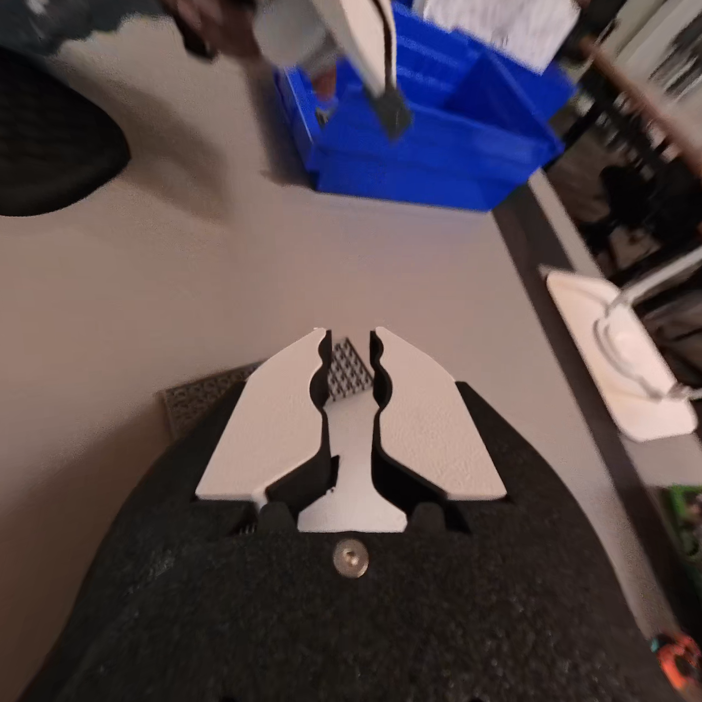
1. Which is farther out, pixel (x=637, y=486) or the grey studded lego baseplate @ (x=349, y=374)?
Pixel (x=637, y=486) is the more distant one.
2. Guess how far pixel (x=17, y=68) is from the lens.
Maybe 8.5 inches.
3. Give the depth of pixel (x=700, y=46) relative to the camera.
Depth: 119.1 inches.
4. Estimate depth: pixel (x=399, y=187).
12.9 inches or so.
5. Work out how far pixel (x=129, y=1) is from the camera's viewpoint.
I'd estimate 7.7 inches.
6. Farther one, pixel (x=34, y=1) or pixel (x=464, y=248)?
The farther one is pixel (x=464, y=248).
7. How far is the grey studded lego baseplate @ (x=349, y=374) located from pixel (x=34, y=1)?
My estimate is 12.5 inches.
